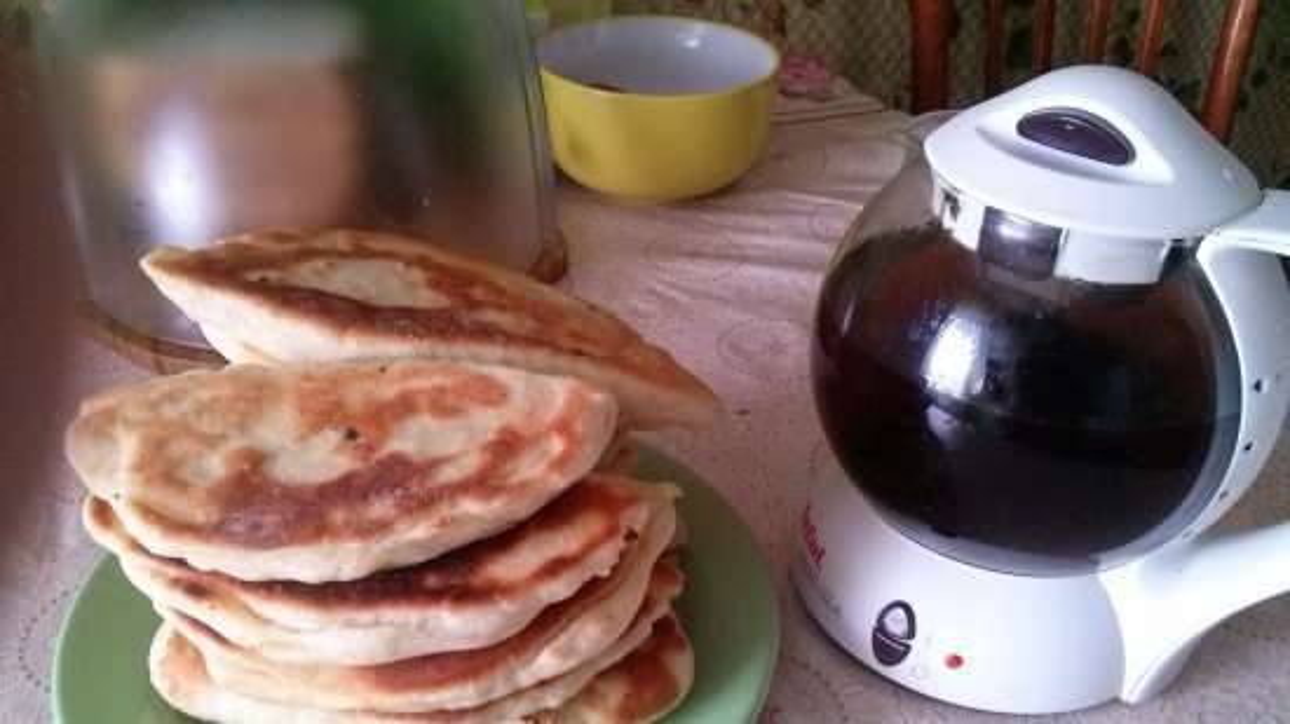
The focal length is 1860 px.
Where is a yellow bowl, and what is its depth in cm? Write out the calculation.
Pixel: (657, 104)
Endpoints: (547, 101), (772, 108)
Size in the image = √((772 − 547)² + (108 − 101)²) = 225 px
Real size ≈ 12.2 cm
Distance = focal length × real size ÷ size in the image = 1860 × 12.2 ÷ 225 = 100.9 cm
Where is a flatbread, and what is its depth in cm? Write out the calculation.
Pixel: (409, 593)
Endpoints: (146, 593), (671, 504)
Size in the image = √((671 − 146)² + (593 − 504)²) = 532 px
Real size ≈ 16.6 cm
Distance = focal length × real size ÷ size in the image = 1860 × 16.6 ÷ 532 = 58.0 cm
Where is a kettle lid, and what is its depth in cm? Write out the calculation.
Pixel: (1094, 158)
Endpoints: (932, 134), (1258, 186)
Size in the image = √((1258 − 932)² + (186 − 134)²) = 330 px
Real size ≈ 10.8 cm
Distance = focal length × real size ÷ size in the image = 1860 × 10.8 ÷ 330 = 60.9 cm
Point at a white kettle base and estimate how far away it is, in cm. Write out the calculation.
Pixel: (962, 619)
Endpoints: (798, 549), (1159, 690)
Size in the image = √((1159 − 798)² + (690 − 549)²) = 388 px
Real size ≈ 14.1 cm
Distance = focal length × real size ÷ size in the image = 1860 × 14.1 ÷ 388 = 67.6 cm
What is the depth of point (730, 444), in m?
0.822
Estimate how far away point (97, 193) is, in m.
0.817
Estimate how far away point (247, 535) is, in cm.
57.3
